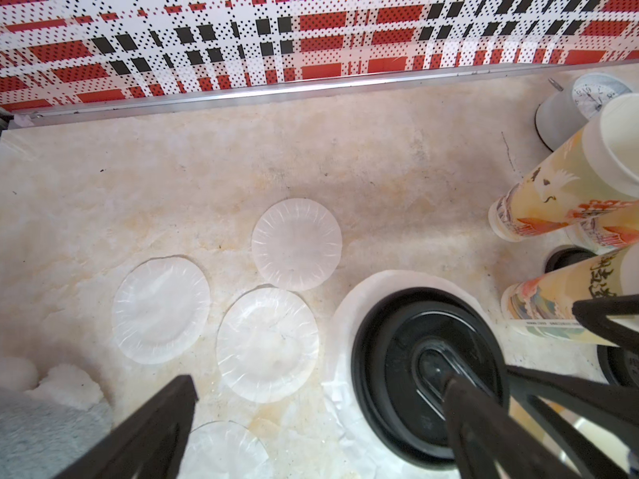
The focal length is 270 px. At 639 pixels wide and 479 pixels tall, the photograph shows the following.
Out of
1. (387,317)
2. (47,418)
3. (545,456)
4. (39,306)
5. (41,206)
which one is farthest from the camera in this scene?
(41,206)

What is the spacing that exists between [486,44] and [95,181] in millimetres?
657

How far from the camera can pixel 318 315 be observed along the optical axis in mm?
336

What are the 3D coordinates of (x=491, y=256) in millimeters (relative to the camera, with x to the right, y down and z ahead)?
(231, 21, 365)

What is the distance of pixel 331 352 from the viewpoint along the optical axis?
0.161 metres

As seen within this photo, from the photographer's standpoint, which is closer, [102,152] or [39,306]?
[39,306]

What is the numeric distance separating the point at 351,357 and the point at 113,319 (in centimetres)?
31.6

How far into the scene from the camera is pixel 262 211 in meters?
0.373

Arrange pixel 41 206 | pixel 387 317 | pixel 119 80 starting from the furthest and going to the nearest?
pixel 119 80, pixel 41 206, pixel 387 317

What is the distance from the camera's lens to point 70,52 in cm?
36.5

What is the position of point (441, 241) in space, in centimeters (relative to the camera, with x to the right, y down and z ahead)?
(16.6, 0.2, 36.9)

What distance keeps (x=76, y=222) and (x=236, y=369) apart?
287 mm

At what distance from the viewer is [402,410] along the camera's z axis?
140 mm

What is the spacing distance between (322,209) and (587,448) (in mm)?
296

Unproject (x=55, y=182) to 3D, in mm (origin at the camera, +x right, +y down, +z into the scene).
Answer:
(-373, -75, 375)

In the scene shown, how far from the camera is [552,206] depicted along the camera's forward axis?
279 mm

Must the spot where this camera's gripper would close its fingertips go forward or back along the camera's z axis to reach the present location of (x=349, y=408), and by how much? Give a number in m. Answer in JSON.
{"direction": "forward", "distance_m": 0.054}

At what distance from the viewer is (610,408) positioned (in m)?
0.111

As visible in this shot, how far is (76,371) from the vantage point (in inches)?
11.47

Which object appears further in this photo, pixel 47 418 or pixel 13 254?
pixel 13 254

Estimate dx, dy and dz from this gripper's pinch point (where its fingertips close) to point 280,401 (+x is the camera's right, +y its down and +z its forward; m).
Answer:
(-0.044, 0.123, 0.212)

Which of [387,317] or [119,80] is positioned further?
[119,80]

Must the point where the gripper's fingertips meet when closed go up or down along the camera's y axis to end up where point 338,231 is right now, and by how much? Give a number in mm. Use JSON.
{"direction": "up", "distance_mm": 59}

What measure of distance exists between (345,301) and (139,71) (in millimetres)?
468

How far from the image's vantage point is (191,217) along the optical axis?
0.367m

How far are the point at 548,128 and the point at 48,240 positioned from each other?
723 mm

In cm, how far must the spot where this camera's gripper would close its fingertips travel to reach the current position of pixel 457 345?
9.4
